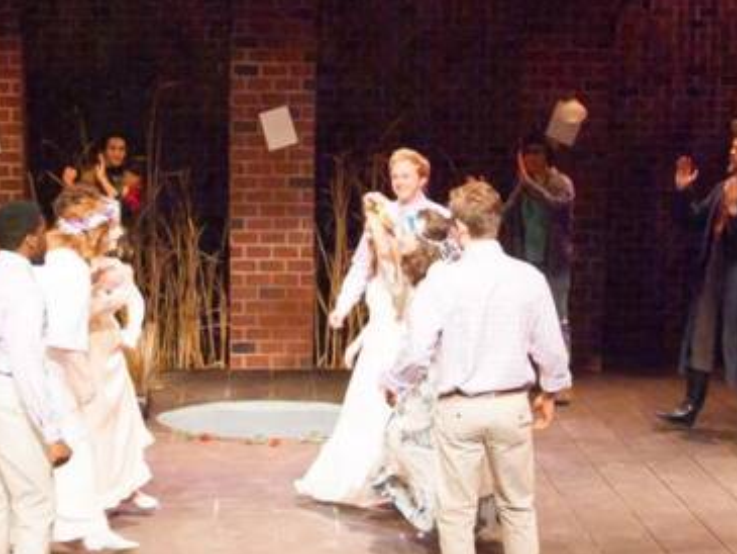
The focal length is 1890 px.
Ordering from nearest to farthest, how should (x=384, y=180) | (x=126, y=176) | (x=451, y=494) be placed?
1. (x=451, y=494)
2. (x=126, y=176)
3. (x=384, y=180)

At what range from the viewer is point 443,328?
597cm

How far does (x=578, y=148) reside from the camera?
11.0 m

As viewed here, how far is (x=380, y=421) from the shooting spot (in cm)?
762

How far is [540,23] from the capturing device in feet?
36.1

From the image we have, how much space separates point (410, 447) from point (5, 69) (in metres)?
4.40

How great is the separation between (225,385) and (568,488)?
9.32 ft

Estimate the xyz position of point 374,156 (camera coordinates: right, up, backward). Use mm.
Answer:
(34, 763, -12066)

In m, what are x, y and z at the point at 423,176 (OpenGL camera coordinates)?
(0.21, 0.40, -7.56)

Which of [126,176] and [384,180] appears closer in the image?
[126,176]

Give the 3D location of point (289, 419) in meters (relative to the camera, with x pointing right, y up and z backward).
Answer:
(-0.40, -0.71, -9.45)

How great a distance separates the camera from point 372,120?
489 inches

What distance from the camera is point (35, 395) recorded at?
5695mm

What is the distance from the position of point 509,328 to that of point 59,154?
271 inches

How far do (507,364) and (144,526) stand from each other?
2.05 m

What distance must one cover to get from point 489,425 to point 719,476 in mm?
2742

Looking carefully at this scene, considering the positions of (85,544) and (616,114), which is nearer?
(85,544)

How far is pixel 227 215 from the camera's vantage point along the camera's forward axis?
39.9 ft

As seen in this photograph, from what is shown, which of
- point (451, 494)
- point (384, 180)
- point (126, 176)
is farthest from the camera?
point (384, 180)

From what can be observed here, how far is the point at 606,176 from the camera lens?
1101cm

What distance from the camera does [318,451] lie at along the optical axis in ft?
28.9

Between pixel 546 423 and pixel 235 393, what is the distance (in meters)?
4.40
